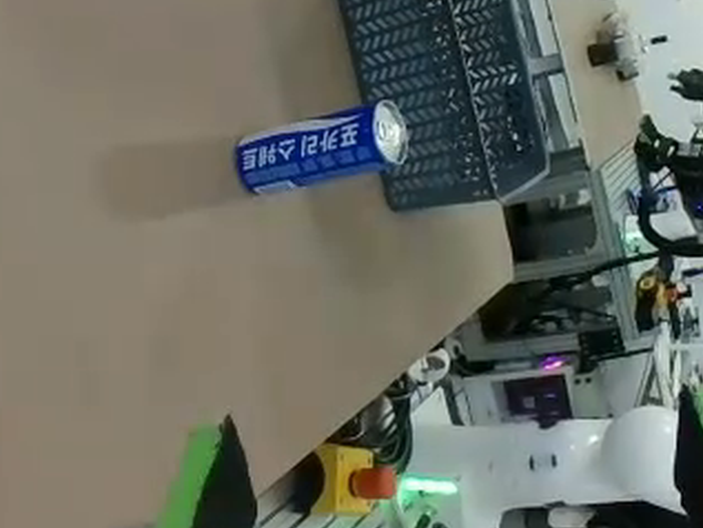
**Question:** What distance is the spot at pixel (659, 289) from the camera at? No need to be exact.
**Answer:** 285 centimeters

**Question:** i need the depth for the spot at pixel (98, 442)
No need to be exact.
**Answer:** 49 centimeters

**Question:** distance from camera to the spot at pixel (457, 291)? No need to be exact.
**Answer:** 99 centimeters

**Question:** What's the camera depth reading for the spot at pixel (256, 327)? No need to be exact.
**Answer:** 65 centimeters

